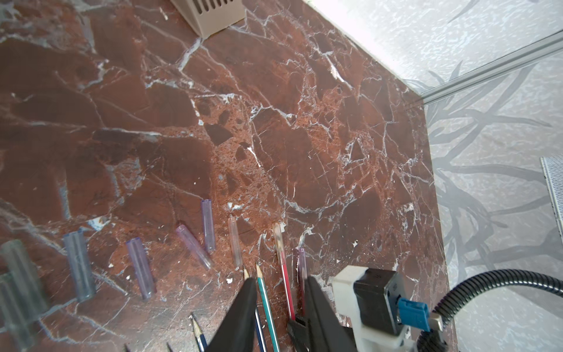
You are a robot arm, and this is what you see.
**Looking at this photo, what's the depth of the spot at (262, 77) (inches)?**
10.7 in

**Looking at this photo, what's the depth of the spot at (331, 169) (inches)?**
12.8 in

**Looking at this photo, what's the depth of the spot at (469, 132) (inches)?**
23.3 in

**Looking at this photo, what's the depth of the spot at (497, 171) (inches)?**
21.1 in

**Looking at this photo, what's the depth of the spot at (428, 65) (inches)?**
22.2 in

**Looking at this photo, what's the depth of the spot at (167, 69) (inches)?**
8.0 in

